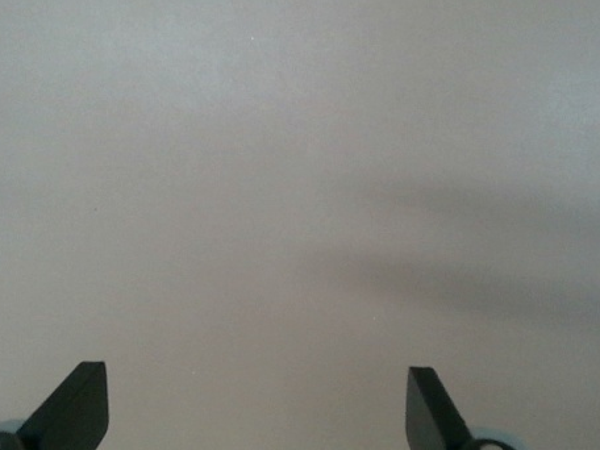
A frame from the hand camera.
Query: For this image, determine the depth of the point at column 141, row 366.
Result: 0.640 meters
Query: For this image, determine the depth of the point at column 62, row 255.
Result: 0.617 meters
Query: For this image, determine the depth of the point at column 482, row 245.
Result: 0.580 meters
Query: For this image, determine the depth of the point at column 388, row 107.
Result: 0.555 meters
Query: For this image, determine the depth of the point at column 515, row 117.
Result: 0.549 meters
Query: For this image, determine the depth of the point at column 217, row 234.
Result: 0.598 meters
